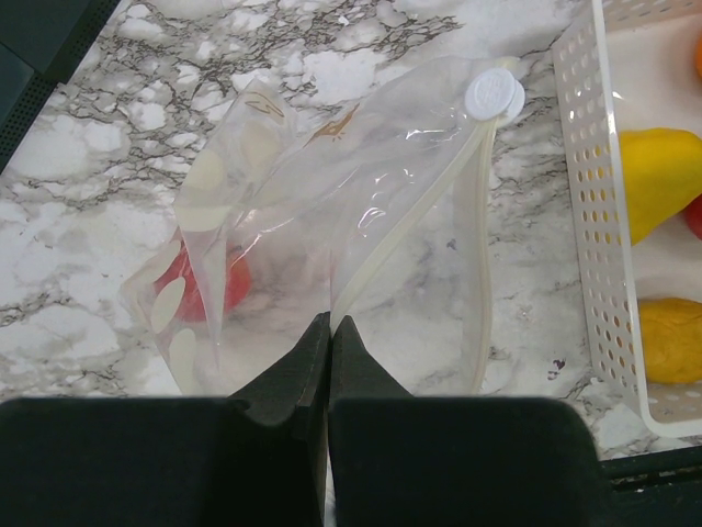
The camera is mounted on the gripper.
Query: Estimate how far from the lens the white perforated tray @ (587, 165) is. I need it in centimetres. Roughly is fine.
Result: 30 cm
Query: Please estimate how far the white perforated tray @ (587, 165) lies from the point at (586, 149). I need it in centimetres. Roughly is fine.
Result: 1 cm
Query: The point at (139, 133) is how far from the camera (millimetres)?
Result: 351 mm
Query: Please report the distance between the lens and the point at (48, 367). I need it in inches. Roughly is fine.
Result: 15 in
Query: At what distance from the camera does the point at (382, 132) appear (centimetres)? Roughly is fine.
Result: 34 cm
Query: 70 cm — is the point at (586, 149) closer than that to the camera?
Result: Yes
